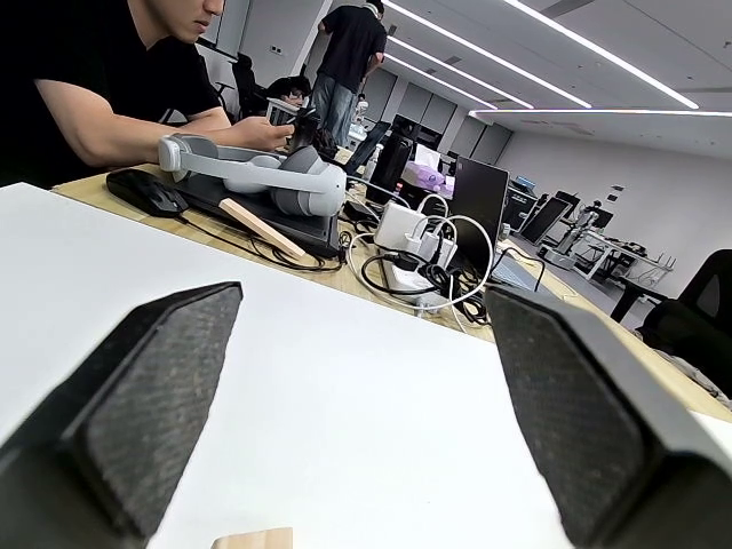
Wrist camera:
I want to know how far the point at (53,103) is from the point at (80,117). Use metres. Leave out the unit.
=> 0.042
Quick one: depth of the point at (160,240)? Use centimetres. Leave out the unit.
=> 38.7
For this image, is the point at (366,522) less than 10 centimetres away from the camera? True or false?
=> false
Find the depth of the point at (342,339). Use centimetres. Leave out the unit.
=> 36.1
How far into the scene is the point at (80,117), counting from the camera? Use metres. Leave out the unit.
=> 0.508
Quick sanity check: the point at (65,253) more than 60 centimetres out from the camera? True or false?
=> false
